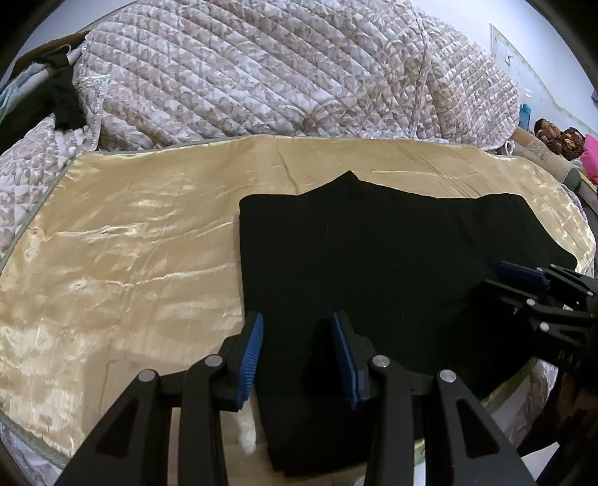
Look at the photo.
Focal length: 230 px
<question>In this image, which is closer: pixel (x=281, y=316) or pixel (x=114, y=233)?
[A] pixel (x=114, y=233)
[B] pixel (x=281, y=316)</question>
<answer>[B] pixel (x=281, y=316)</answer>
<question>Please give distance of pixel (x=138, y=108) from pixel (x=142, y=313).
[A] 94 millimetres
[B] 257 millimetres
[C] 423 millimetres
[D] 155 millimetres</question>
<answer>[C] 423 millimetres</answer>
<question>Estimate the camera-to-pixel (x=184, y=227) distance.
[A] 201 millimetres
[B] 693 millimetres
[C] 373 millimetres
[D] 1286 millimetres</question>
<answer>[A] 201 millimetres</answer>
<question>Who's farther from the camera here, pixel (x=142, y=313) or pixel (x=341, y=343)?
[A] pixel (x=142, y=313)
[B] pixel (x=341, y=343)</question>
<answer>[A] pixel (x=142, y=313)</answer>
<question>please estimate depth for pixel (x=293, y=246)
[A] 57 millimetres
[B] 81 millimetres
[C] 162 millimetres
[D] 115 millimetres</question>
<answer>[C] 162 millimetres</answer>
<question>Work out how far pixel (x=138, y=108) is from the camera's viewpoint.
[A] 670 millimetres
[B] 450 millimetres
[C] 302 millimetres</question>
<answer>[C] 302 millimetres</answer>
